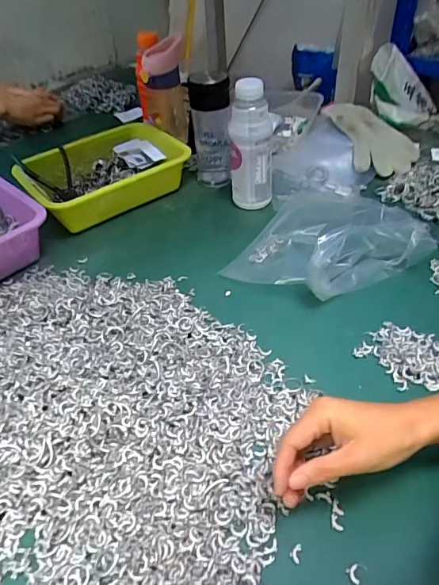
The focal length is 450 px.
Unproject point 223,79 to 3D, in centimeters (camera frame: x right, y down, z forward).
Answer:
(0.7, -33.6, 71.4)

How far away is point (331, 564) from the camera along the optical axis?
0.364 metres

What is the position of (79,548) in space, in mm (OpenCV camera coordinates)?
(-118, 216, 380)

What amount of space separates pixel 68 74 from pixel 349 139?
1810 mm

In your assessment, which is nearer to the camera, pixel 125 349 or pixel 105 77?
pixel 125 349

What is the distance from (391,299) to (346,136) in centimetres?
37.5

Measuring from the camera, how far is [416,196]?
0.737 m

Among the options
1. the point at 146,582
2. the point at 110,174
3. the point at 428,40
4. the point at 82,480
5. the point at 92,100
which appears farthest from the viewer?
the point at 428,40

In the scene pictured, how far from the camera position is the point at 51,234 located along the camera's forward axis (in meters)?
0.717

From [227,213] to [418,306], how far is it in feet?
1.122

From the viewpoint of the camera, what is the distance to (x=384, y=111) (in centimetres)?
167.1

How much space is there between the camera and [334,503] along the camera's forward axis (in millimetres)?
398

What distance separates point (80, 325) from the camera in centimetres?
53.4

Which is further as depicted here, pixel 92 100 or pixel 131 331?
pixel 92 100

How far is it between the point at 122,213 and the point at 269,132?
0.272m

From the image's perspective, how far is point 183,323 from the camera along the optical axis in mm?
551

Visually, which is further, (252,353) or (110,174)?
(110,174)

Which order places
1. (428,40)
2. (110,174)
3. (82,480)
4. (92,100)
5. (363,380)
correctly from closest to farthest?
(82,480) < (363,380) < (110,174) < (92,100) < (428,40)

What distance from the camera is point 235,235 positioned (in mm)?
717

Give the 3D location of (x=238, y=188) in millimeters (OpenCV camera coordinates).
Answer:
(31, -172, 746)

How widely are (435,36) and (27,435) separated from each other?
1.933 meters

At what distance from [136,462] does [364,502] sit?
20.7 cm

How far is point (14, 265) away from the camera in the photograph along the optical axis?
66.3 cm
